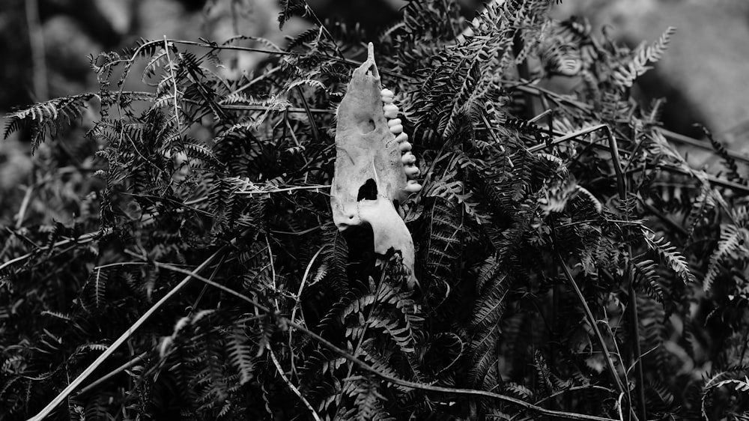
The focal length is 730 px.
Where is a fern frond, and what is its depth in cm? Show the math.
Position in the image: (669, 256)
Endpoints: (644, 231), (693, 281)
Apparent size = sqrt((693 - 644)^2 + (281 - 231)^2) = 70 px
Real size ≈ 5.0 cm
Depth = focal length * real size / apparent size = 730 * 5.0 / 70 = 52.1 cm
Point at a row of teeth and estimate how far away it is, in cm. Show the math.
Position in the image: (401, 141)
Endpoints: (384, 89), (416, 191)
Apparent size = sqrt((416 - 384)^2 + (191 - 89)^2) = 107 px
Real size ≈ 7.6 cm
Depth = focal length * real size / apparent size = 730 * 7.6 / 107 = 51.9 cm
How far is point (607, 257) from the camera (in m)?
0.534
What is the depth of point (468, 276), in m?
0.546
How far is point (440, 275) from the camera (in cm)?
52.1
